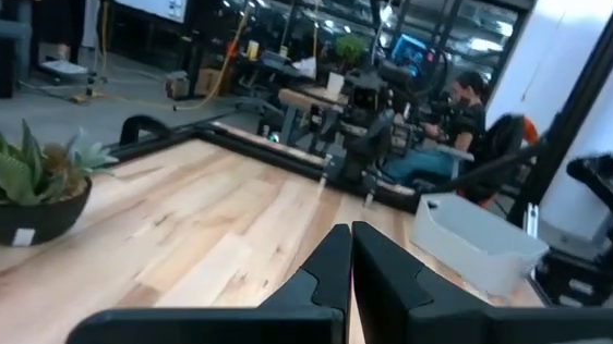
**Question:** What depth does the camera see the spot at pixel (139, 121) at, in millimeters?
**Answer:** Approximately 700 mm.

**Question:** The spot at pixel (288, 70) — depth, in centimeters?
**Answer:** Approximately 392.0 cm.

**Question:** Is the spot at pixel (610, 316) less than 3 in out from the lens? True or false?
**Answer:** True.

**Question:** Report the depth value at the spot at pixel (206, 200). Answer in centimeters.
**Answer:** Approximately 55.2 cm.

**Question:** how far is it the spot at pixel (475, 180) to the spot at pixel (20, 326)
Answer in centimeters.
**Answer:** Approximately 73.7 cm.

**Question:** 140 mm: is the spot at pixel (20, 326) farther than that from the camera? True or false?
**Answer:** True.

